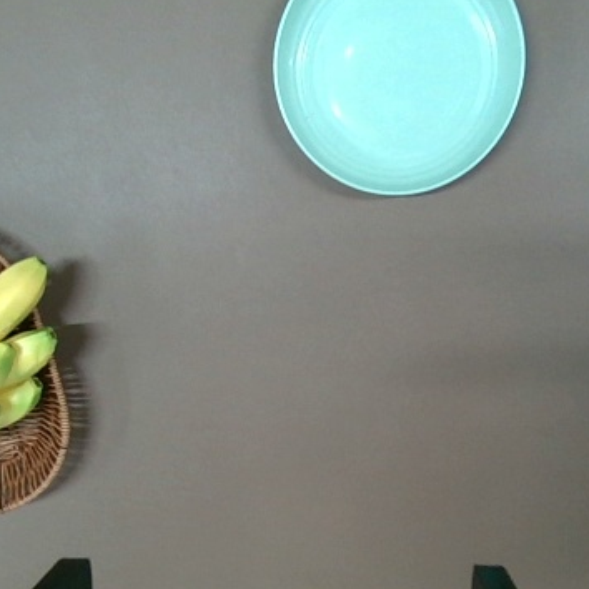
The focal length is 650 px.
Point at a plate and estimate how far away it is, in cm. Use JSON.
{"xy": [396, 47], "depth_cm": 52.5}
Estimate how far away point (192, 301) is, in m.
0.588
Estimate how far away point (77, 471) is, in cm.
63.5
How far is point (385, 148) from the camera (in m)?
0.543
